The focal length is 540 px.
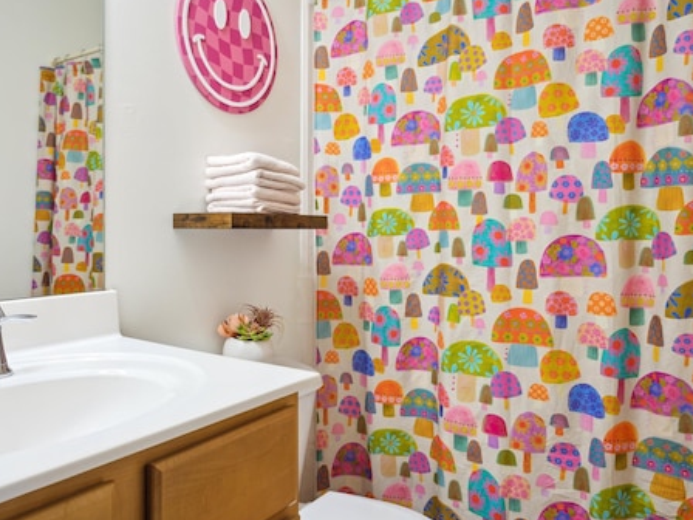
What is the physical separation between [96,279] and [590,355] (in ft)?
4.19

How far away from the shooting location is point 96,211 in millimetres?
1198

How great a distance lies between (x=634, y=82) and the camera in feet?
4.87

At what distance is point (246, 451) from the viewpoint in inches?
32.1

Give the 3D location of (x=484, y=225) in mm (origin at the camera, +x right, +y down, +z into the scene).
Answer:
(398, -100, 1629)

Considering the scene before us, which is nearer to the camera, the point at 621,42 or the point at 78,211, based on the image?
the point at 78,211

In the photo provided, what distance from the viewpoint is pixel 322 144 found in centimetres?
191

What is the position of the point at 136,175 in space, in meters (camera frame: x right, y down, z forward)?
(-0.51, -0.20, 1.28)

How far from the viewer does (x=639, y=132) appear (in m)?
1.49

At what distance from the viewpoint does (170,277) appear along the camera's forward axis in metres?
1.36

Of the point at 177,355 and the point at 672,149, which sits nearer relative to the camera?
the point at 177,355

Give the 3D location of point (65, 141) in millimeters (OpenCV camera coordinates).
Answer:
(-613, -259, 1143)

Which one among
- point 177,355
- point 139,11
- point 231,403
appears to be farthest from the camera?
point 139,11

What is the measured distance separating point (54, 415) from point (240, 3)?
1245mm

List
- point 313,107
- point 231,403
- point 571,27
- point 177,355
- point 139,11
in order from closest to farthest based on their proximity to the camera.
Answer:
point 231,403, point 177,355, point 139,11, point 571,27, point 313,107

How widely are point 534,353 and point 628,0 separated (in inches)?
37.5

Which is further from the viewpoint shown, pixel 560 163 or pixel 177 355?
pixel 560 163

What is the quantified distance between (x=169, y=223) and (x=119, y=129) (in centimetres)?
26

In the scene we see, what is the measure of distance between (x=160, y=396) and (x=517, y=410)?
1057mm

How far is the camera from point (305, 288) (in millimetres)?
1909

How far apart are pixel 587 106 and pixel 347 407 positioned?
3.83ft

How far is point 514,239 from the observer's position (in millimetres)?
1594

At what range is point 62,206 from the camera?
1.14 meters
